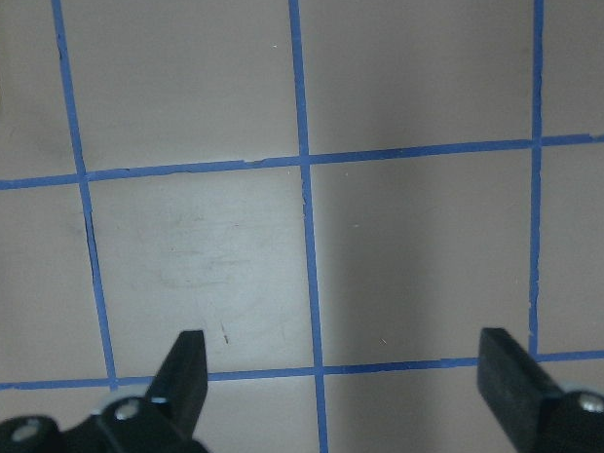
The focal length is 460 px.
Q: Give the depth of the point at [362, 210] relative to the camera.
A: 485 mm.
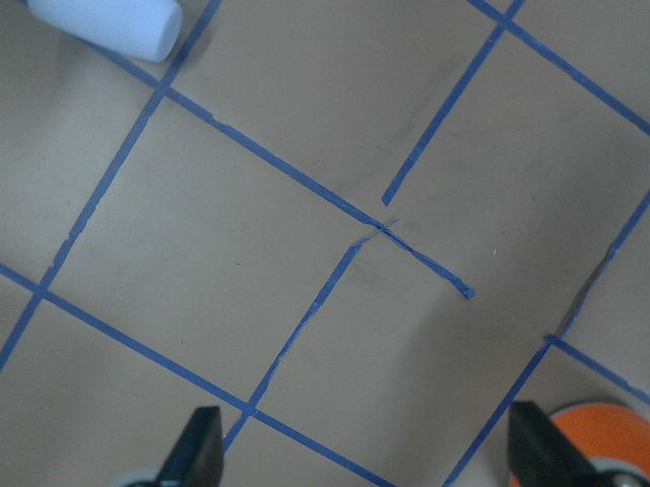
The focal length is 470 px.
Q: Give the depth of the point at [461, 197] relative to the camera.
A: 488 mm.
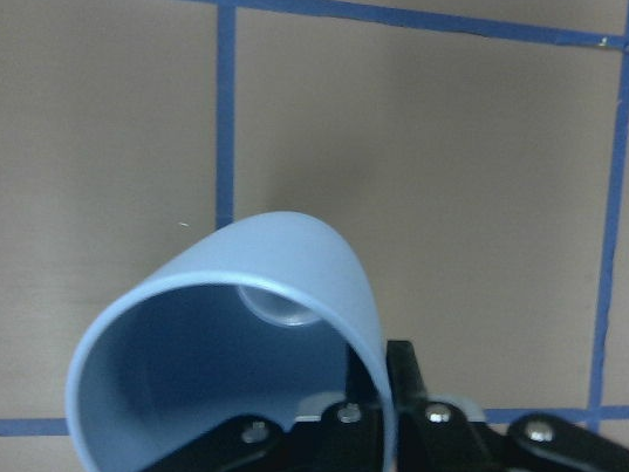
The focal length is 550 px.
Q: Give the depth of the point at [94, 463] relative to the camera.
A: 141 mm.
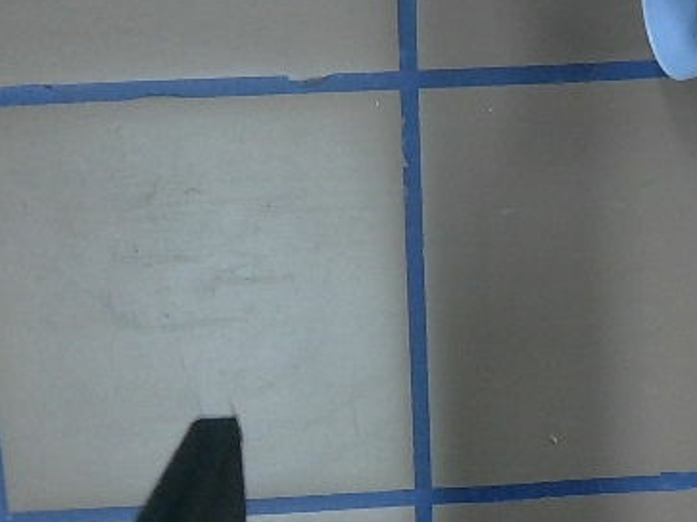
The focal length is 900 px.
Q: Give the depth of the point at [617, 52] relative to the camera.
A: 464 mm.
